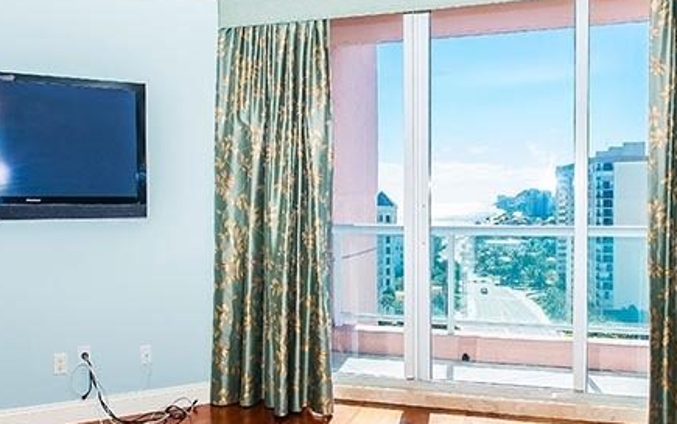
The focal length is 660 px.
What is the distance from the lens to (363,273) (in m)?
4.32

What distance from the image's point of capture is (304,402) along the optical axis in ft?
12.3

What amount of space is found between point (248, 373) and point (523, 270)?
180 cm

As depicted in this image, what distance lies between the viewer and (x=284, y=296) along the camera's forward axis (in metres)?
3.75

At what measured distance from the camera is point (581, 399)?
3.64 m

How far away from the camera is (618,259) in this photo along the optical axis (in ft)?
12.6

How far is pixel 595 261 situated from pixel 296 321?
5.70 ft

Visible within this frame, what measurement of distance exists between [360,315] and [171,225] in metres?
1.37

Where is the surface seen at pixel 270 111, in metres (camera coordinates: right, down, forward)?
(-0.40, -0.58, 3.84)

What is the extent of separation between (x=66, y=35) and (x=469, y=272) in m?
2.77

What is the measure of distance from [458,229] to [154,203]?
6.01 ft

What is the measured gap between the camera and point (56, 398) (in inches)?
141

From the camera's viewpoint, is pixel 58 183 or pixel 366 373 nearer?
pixel 58 183

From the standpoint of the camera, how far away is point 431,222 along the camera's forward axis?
3.91 meters

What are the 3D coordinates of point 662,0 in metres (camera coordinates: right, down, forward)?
(1.58, -1.03, 3.27)

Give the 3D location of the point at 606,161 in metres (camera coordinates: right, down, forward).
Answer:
(1.48, -0.28, 3.68)

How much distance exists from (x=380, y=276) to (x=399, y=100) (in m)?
1.10

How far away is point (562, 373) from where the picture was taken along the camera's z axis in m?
4.09

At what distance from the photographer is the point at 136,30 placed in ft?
12.3
